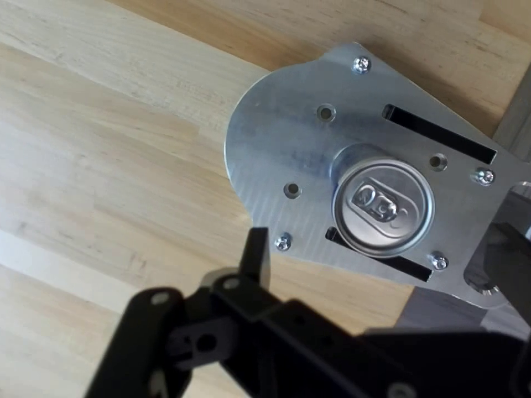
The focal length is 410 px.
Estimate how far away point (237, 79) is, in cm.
35.0
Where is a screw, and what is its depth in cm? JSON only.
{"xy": [362, 62], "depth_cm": 32.0}
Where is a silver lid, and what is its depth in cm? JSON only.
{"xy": [382, 200], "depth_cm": 33.3}
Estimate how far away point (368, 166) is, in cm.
32.7
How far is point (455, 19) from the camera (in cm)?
33.0
